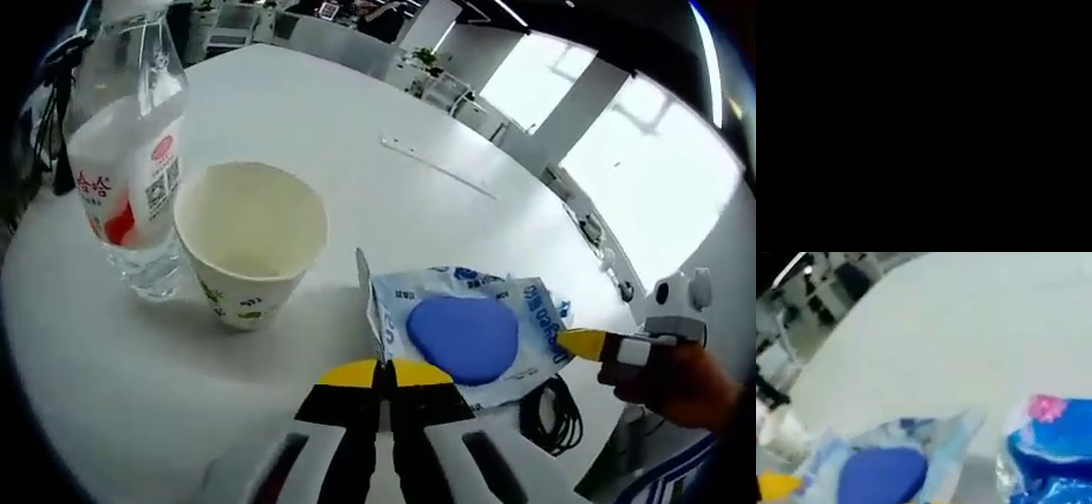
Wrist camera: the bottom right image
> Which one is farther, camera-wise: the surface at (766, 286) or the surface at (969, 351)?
surface at (766, 286)
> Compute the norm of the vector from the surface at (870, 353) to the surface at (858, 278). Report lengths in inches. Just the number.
123.3
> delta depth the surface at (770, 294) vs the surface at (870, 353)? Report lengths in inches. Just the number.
131.4
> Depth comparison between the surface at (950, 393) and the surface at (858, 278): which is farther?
surface at (858, 278)
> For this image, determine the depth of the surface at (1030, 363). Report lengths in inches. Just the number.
9.2
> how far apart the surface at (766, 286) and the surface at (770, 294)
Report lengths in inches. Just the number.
8.2
